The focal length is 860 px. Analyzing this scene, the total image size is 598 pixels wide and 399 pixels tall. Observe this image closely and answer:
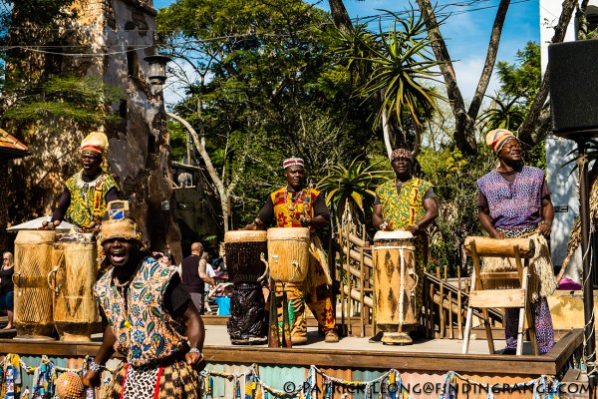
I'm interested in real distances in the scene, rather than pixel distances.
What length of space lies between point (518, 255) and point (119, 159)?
20506mm

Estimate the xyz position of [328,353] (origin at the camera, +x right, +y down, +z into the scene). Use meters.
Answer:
(0.23, 1.22, 6.87)

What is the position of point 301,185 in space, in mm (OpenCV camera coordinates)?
(24, -140, 8344)

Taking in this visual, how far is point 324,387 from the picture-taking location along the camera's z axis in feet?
22.6

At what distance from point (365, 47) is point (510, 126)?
3.67 metres

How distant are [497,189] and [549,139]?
11057 millimetres

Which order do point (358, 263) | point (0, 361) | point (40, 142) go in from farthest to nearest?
point (40, 142), point (358, 263), point (0, 361)

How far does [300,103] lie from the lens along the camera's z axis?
2872 centimetres

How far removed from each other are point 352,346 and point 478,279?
4.70ft

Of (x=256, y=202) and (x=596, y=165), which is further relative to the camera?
(x=256, y=202)

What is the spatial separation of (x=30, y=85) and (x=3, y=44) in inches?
64.3

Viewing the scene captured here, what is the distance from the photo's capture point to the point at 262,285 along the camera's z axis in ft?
26.7

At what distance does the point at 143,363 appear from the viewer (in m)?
4.64

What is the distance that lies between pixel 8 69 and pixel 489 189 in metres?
17.9

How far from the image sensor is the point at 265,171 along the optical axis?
28.9m

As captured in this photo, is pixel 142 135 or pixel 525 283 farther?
pixel 142 135

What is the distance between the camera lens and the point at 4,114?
20359 mm

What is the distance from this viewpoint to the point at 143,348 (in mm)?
4637

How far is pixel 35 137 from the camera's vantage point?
83.6 ft

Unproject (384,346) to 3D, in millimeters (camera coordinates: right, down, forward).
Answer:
(761, 1312, 7711)

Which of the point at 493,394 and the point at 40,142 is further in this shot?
the point at 40,142

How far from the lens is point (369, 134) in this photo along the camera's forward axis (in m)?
29.7

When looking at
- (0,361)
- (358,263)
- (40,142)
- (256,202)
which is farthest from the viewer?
(256,202)
